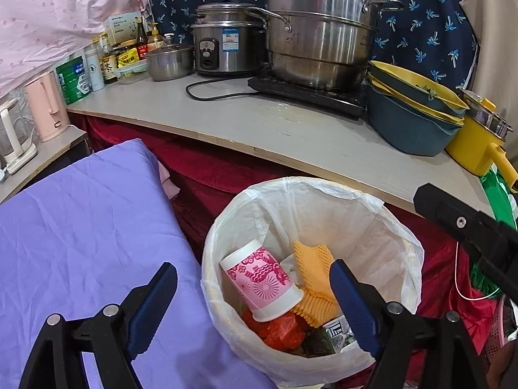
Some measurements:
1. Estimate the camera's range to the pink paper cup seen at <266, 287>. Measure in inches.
8.8 inches
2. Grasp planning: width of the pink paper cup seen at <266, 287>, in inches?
2.1 inches
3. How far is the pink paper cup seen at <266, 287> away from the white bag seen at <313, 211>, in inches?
6.2 inches
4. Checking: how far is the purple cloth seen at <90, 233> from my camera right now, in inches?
10.3 inches
